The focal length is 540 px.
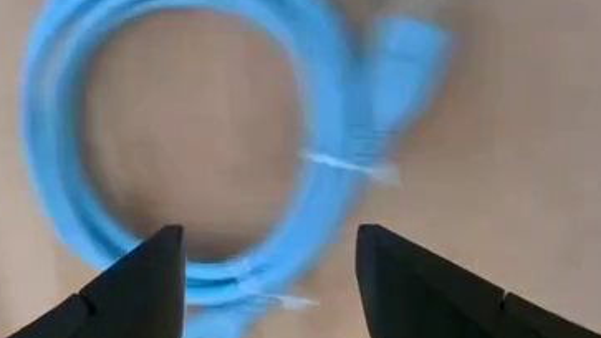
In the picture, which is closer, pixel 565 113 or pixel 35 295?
pixel 565 113

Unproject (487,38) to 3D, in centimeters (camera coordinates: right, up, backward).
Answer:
(5.5, 3.9, -16.8)

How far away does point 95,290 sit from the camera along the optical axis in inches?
2.86

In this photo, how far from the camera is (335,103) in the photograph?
167 millimetres

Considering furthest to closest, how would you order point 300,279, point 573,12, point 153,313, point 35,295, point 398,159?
point 35,295, point 300,279, point 398,159, point 573,12, point 153,313

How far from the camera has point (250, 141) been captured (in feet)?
0.639

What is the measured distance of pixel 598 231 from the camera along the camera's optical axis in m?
0.176

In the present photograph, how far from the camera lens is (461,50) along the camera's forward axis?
17.1 centimetres

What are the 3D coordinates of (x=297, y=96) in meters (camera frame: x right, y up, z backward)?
(-0.002, 0.025, -0.186)

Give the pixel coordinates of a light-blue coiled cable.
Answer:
(199,128)

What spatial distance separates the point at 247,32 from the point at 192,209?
2.84 inches

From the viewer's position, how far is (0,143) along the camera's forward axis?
0.733 ft

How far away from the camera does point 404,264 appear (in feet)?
0.292

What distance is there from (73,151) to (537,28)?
0.168 meters

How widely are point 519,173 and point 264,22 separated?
3.64 inches

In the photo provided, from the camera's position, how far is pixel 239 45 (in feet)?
0.611

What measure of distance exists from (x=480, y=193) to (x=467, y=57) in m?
0.043
